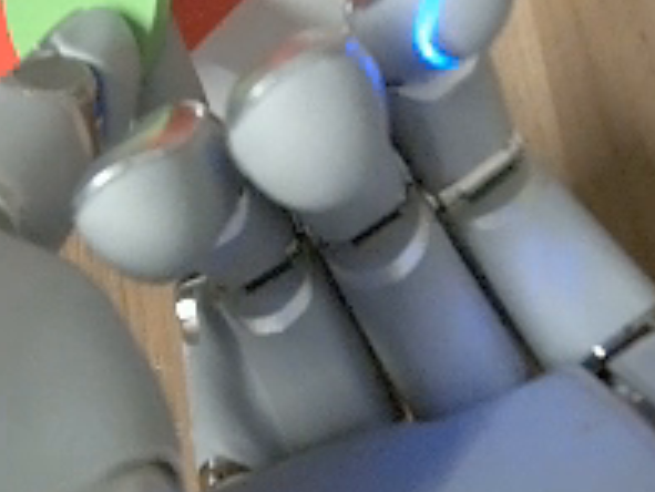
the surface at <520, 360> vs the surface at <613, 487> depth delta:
2.7cm
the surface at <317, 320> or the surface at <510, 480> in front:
The surface at <510, 480>
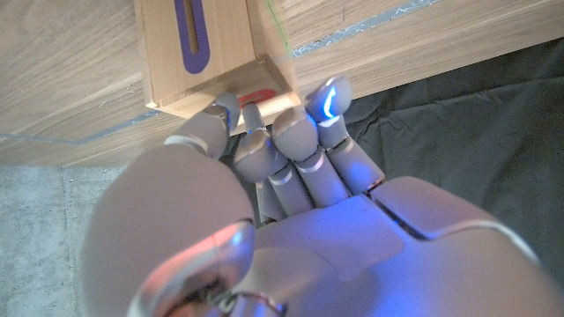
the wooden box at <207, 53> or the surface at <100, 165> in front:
The wooden box at <207, 53>
